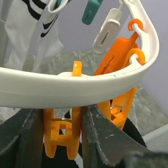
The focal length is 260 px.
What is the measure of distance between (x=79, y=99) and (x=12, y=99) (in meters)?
0.030

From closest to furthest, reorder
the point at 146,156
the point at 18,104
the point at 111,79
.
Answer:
the point at 146,156 → the point at 18,104 → the point at 111,79

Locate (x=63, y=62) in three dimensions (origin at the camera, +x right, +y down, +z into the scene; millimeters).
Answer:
(-67, -72, 859)

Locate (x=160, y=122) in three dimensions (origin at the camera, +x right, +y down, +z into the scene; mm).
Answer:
(237, 119, 833)

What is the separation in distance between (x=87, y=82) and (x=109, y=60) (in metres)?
0.133

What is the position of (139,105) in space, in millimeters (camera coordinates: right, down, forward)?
(177, 67, 853)

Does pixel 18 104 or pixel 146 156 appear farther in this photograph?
pixel 18 104

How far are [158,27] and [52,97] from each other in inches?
33.14

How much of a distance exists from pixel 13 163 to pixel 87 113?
0.151 ft

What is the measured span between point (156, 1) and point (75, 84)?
844 millimetres

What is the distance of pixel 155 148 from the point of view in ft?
2.077

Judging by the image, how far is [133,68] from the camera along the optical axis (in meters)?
0.151

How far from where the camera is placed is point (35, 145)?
107 millimetres

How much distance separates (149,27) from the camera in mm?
215

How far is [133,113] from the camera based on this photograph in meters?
0.811

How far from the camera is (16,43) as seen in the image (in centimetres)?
41.7

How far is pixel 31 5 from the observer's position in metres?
0.376

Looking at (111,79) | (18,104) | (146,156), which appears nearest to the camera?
(146,156)

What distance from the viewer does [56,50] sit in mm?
468

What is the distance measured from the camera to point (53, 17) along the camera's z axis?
13.87 inches

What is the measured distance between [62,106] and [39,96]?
1.3 centimetres

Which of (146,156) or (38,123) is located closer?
(146,156)
